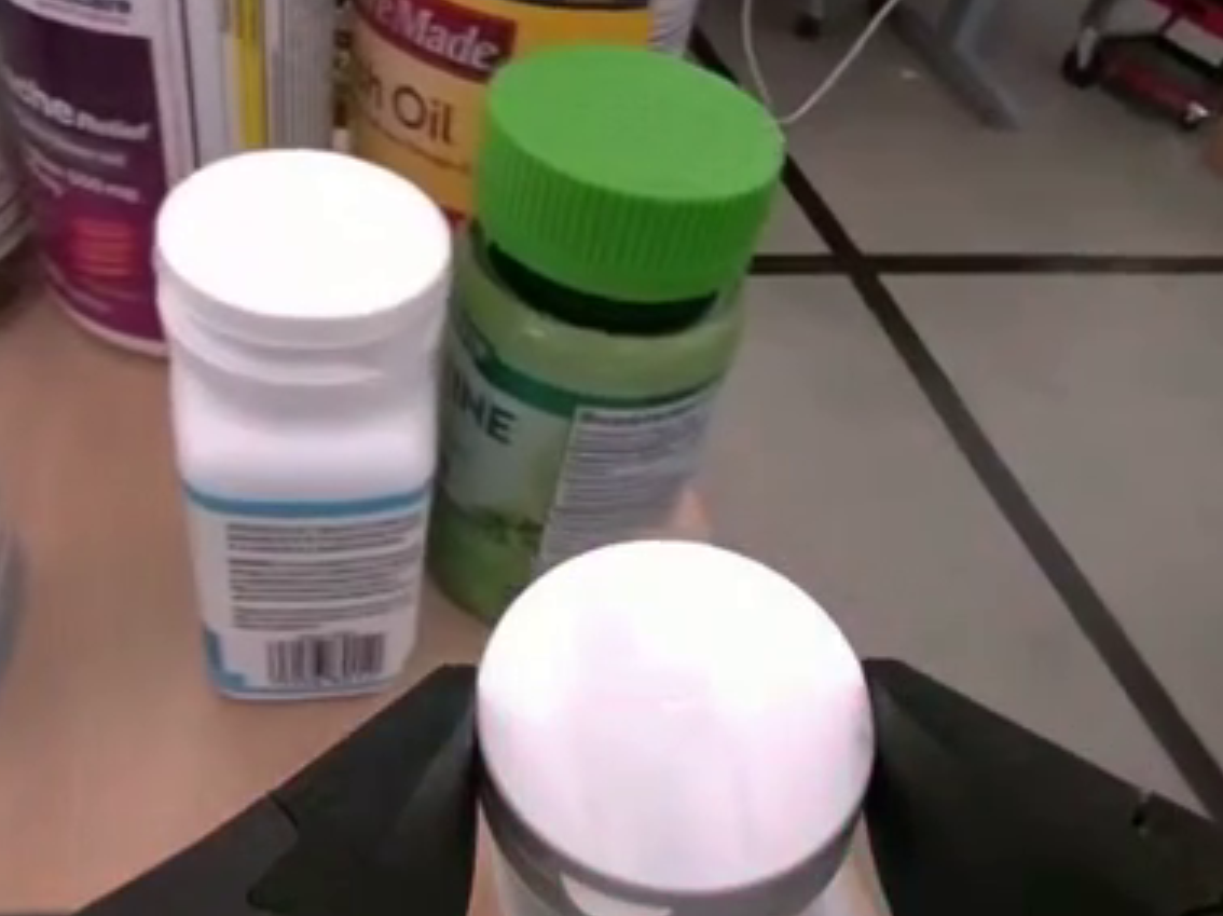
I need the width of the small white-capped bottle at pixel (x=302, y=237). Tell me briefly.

3.5 centimetres

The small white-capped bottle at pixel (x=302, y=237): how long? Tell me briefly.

My estimate is 8.8 centimetres.

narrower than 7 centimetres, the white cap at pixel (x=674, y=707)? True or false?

True

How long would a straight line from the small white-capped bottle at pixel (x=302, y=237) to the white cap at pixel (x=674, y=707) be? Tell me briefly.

Estimated: 8.3 centimetres.

